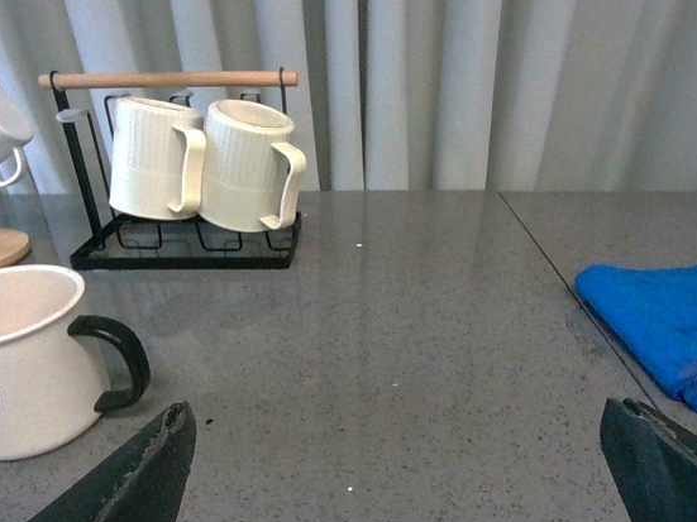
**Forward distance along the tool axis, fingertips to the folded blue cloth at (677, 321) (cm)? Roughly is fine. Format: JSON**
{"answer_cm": 24}

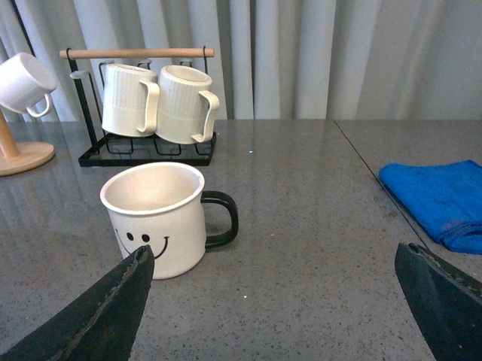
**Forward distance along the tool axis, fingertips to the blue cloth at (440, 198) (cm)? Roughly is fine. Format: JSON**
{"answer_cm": 24}

